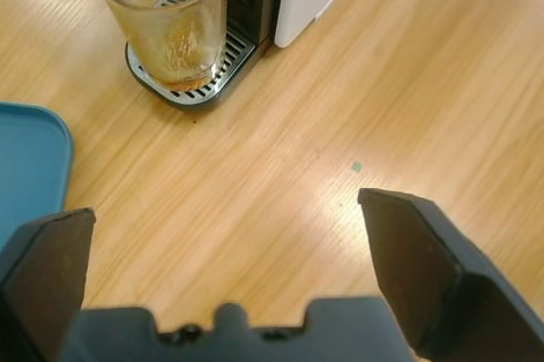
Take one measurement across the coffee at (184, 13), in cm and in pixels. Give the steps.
Real span ~ 6.5 cm
Edges: (112, 13), (226, 13)
Apparent span = 226 - 112 = 114 px
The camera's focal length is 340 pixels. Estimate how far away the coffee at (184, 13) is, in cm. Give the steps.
Depth = focal length * real span / apparent span = 340 * 6.5 / 114 = 19.4 cm
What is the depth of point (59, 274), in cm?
9.7
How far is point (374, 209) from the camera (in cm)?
11.3
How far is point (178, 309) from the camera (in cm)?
26.2
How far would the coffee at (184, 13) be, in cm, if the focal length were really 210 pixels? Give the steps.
Depth = focal length * real span / apparent span = 210 * 6.5 / 114 = 12.0 cm
